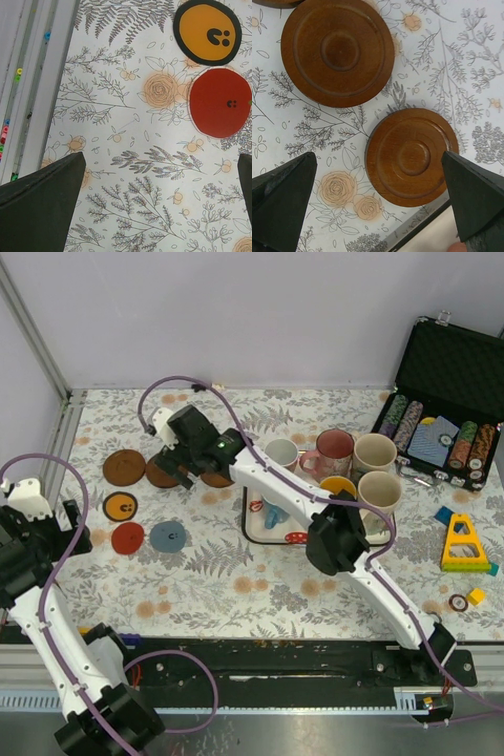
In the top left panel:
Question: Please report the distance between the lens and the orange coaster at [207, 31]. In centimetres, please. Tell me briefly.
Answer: It's about 31.5 centimetres away.

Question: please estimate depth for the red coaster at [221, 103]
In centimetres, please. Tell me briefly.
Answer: That's 30.7 centimetres.

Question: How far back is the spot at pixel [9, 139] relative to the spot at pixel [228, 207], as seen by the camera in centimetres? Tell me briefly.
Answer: It's 7.5 centimetres farther away.

